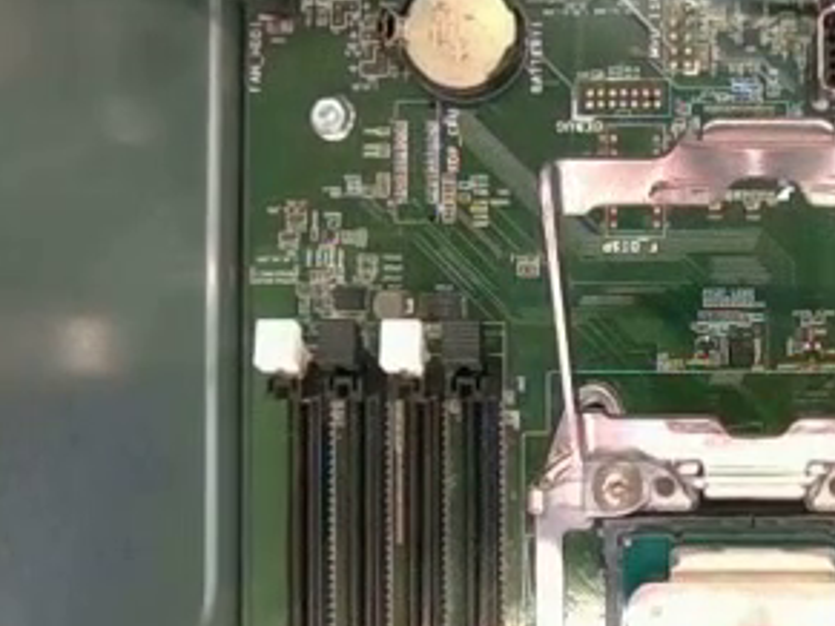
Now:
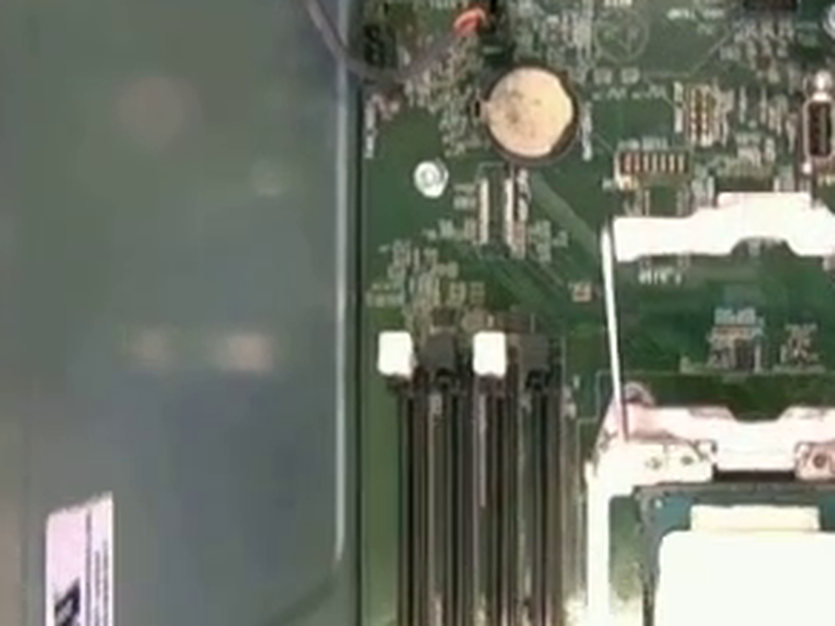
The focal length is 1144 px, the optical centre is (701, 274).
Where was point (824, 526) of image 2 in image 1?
out of view
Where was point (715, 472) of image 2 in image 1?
[702, 501]
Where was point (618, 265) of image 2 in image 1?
[567, 221]
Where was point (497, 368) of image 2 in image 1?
[413, 365]
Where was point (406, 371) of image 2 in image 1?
[292, 369]
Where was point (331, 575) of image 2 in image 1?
out of view
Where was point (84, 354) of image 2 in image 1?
out of view
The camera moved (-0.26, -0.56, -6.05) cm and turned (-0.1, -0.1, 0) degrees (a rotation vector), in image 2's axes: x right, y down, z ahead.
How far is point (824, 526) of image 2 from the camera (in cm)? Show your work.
Match in image 1: out of view, so can't triangulate
Estimated depth ≈ 25.4 cm
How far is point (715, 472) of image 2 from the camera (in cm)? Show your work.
Match in image 1: (702, 501)
Lens distortion: small
Corrected for the turn = (702, 501) rotated by (0.1, 0.1, 0) degrees = (704, 499)
Shift in y = 499 - 472 = 27 px
Pixels from centre = 499 - 274 = 225 px
Depth = (focal length * move down - pixels from centre * move ahead) / shift = (1144 * (-0.56) - 225 * (-6.05)) / 27 = (-640.64 - (-1361.25)) / 27 = 720.61 / 27 = 26.7 cm
